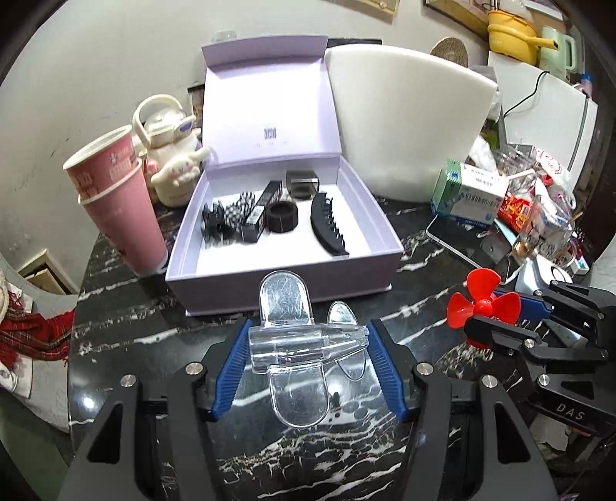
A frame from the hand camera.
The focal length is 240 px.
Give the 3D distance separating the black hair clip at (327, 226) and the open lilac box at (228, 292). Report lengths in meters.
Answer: 0.15 meters.
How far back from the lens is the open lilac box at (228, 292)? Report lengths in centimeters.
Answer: 21 centimeters.
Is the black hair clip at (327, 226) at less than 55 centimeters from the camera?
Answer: Yes.
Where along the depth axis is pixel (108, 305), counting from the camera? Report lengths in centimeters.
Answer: 22 centimeters.
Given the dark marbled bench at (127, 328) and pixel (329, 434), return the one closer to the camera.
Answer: Pixel (329, 434).
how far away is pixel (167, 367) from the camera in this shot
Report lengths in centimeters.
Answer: 18 centimeters.
